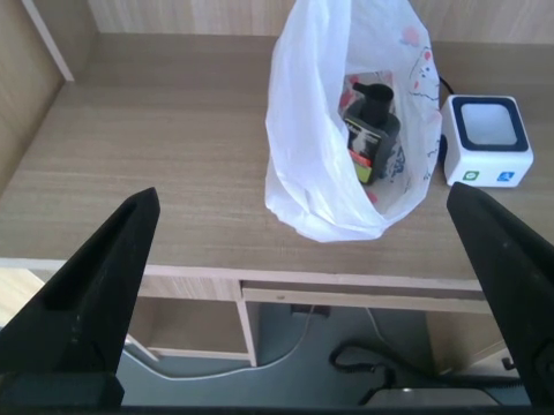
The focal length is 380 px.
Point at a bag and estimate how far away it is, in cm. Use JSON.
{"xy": [327, 61], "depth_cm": 36.7}
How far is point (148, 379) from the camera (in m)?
0.987
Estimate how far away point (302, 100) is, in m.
0.376
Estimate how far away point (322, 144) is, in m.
0.354
